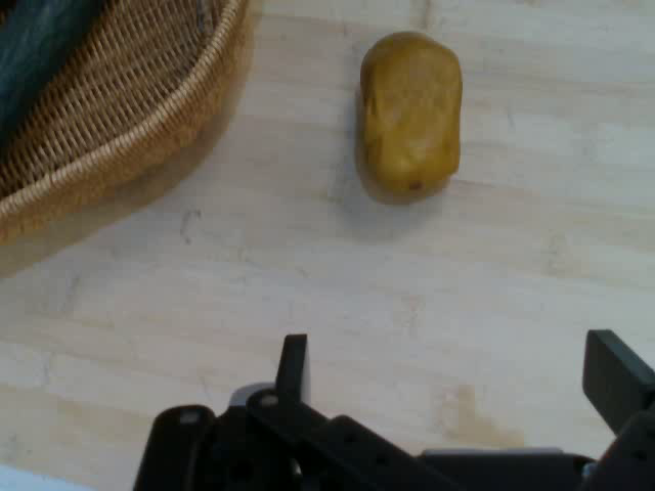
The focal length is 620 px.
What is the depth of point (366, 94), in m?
0.341
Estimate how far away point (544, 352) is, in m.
0.337
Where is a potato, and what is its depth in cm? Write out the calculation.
Location: (408, 114)
Endpoints: (411, 33), (411, 195)
Span in the image = 195 - 33 = 162 px
Physical span ≈ 9.2 cm
Distance = focal length · physical span / span in the image = 620 · 9.2 / 162 = 35.2 cm
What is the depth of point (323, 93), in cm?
39.6
